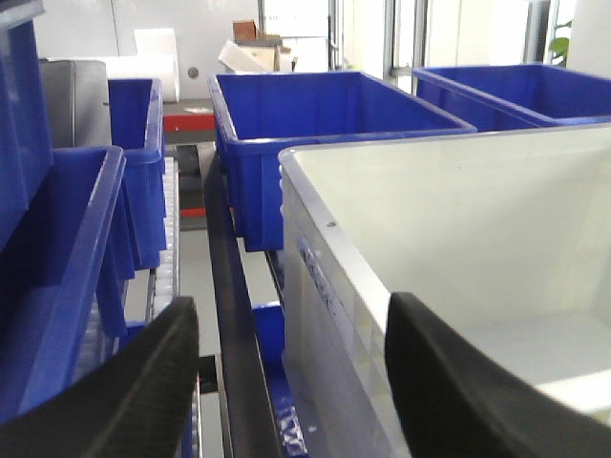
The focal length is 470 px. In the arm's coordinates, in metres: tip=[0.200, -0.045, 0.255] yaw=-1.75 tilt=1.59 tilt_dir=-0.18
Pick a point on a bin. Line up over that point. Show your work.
Bin: pixel (477, 219)
Spot straight below the gripper: below the image
Error right in the image ≈ 0.186 m
Error up in the image ≈ 0.329 m
Image right, in the arm's axes = (cos(yaw), sin(yaw)) = (cos(-1.75), sin(-1.75)) = (-0.178, -0.984)
Image up, in the arm's axes = (-sin(yaw), cos(yaw)) = (0.984, -0.178)
Move = error right * image right + error up * image up = 0.186 * (-0.178, -0.984) + 0.329 * (0.984, -0.178) = (0.291, -0.242) m
Goal = tip + move = (0.200, -0.045) + (0.291, -0.242) = (0.491, -0.287) m
Distance to move = sqrt(0.291^2 + (-0.242)^2) = 0.378 m
Lined up before moving (within 0.02 m)? 0.378 >= 0.02, so no
